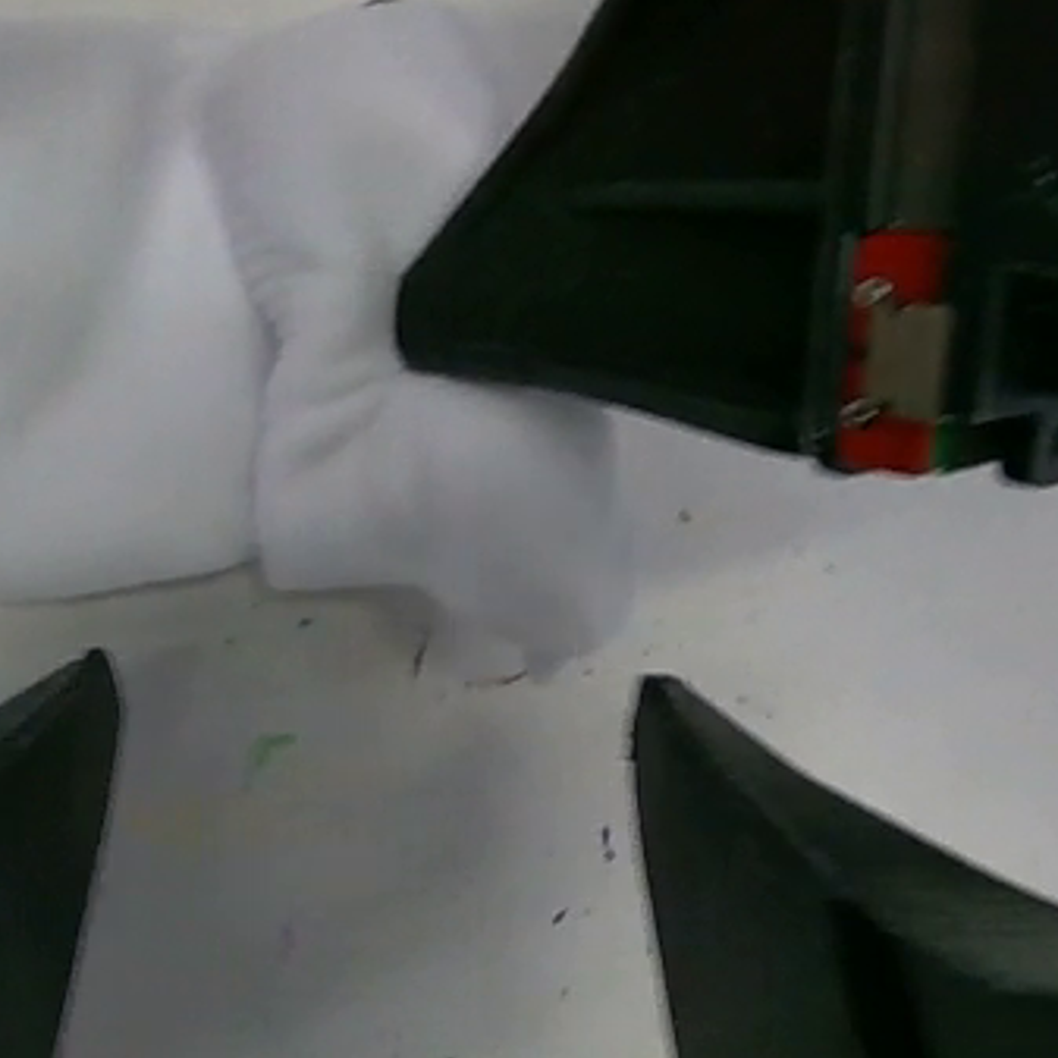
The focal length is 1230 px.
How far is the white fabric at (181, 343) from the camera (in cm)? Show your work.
Real span ≈ 8.5 cm
Edges: (168, 29), (191, 575)
Span in the image = √((191 - 168)² + (575 - 29)²) = 546 px
Distance from the camera = focal length · real span / span in the image = 1230 · 8.5 / 546 = 19.1 cm
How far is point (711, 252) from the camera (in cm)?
13.3
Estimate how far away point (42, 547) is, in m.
0.179
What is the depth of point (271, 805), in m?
0.194
